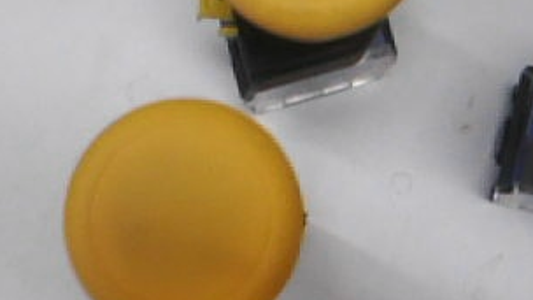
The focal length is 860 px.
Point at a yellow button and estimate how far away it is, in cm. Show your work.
Location: (184, 204)
Endpoints: (65, 220), (304, 220)
Apparent size = 304 - 65 = 239 px
True size ≈ 3.8 cm
Depth = focal length * true size / apparent size = 860 * 3.8 / 239 = 13.7 cm
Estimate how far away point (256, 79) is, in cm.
18.2
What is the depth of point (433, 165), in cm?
21.0
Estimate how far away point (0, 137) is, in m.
0.211
